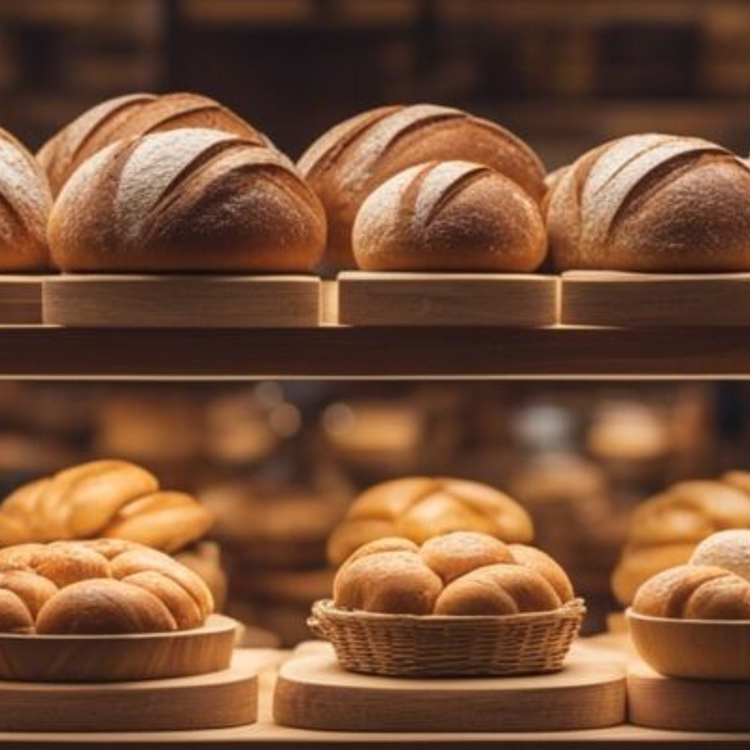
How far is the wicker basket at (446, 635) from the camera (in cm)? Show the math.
Edges: (314, 635), (580, 635)
Actual span: about 36.6 cm
Apparent span = 580 - 314 = 266 px
Focal length: about 2130 px
Depth = focal length * actual span / apparent span = 2130 * 36.6 / 266 = 293.1 cm
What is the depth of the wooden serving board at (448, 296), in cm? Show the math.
Edges: (334, 299), (560, 301)
Actual span: about 30.1 cm
Apparent span = sqrt((560 - 334)^2 + (301 - 299)^2) = 226 px
Depth = focal length * actual span / apparent span = 2130 * 30.1 / 226 = 283.7 cm
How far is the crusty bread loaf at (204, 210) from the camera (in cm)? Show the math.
Edges: (47, 225), (327, 225)
Actual span: about 37.5 cm
Apparent span = 327 - 47 = 280 px
Depth = focal length * actual span / apparent span = 2130 * 37.5 / 280 = 285.3 cm
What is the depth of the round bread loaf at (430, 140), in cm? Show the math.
Edges: (327, 245), (548, 170)
Actual span: about 34.1 cm
Apparent span = sqrt((548 - 327)^2 + (245 - 170)^2) = 233 px
Depth = focal length * actual span / apparent span = 2130 * 34.1 / 233 = 311.7 cm
